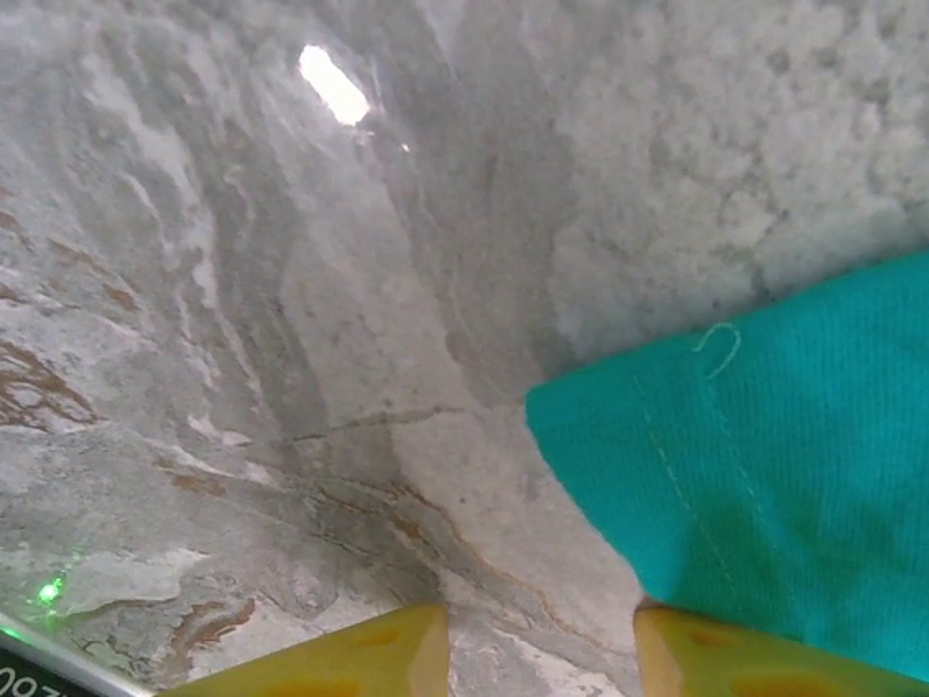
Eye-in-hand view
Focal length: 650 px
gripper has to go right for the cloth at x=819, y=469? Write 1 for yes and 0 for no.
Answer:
1
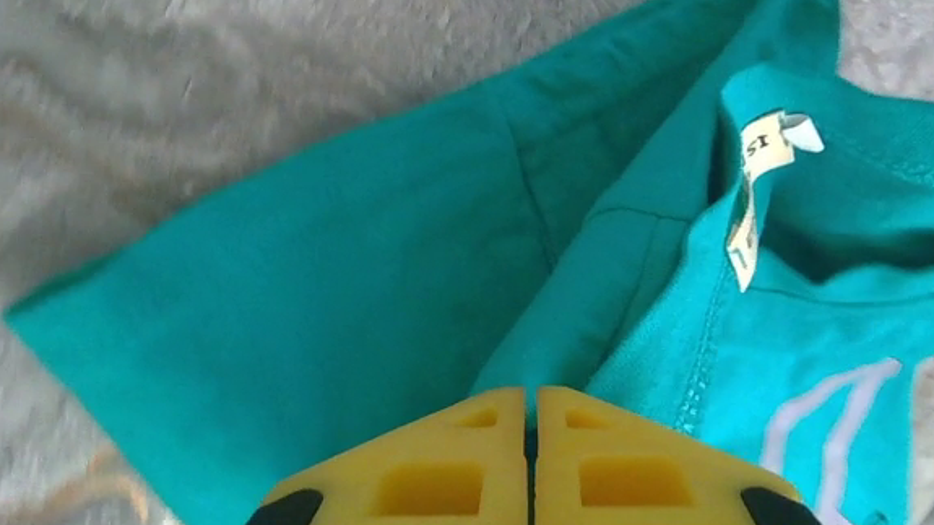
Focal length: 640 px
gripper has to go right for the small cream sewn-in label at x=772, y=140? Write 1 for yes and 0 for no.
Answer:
1
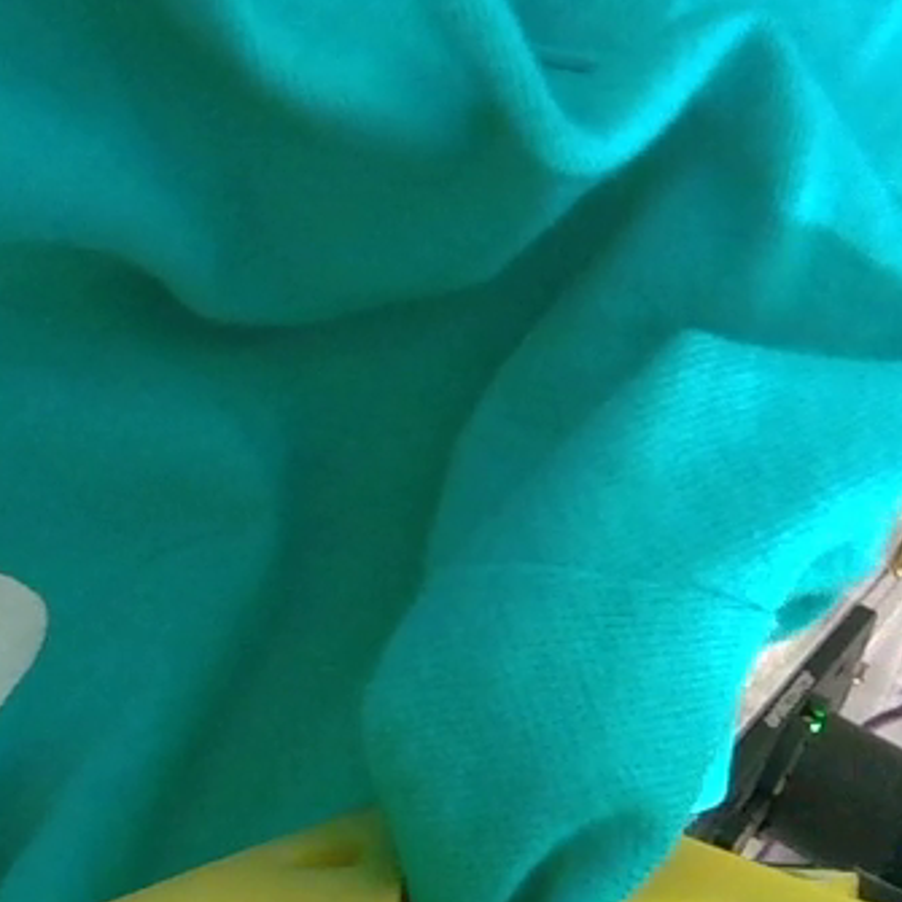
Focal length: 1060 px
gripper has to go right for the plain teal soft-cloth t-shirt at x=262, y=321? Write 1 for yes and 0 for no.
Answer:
0
